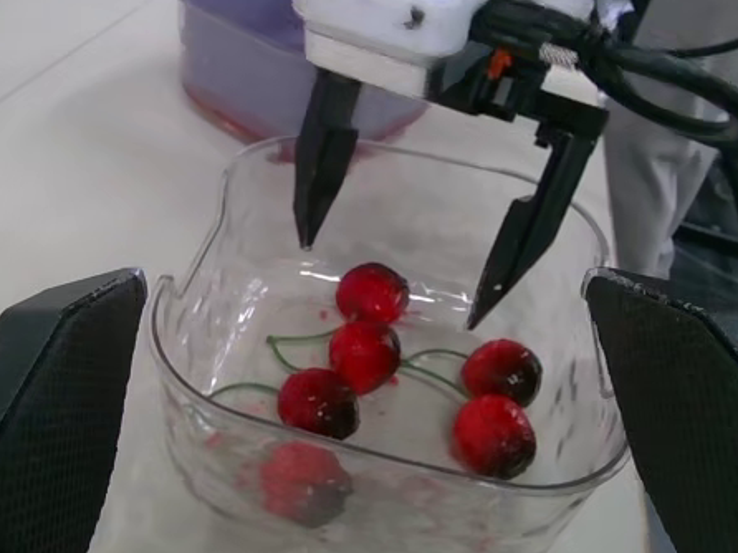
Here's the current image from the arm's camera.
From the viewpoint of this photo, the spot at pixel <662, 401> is 0.084 metres away.
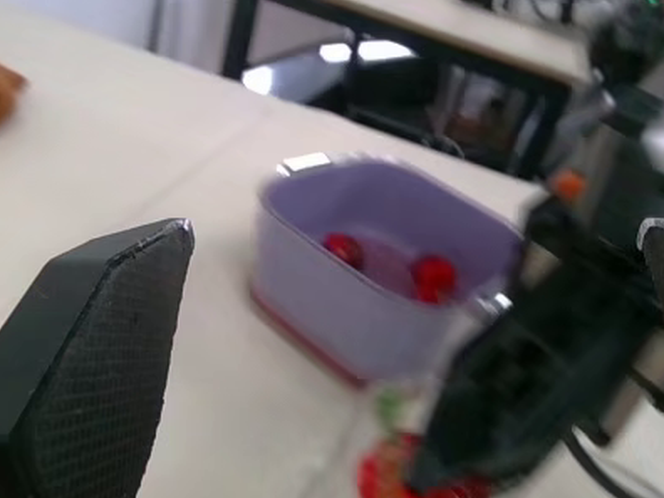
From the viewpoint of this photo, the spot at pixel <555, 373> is 0.173 metres away.
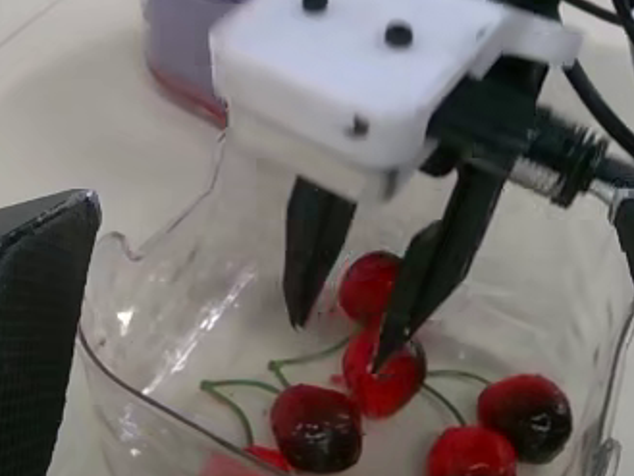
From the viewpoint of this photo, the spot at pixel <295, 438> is 0.238 metres away.
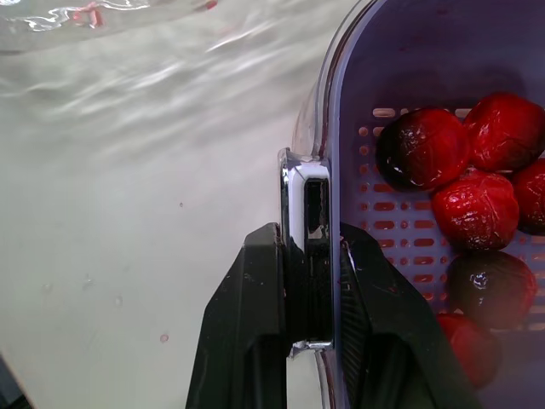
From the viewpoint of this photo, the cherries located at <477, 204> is 0.125 metres away.
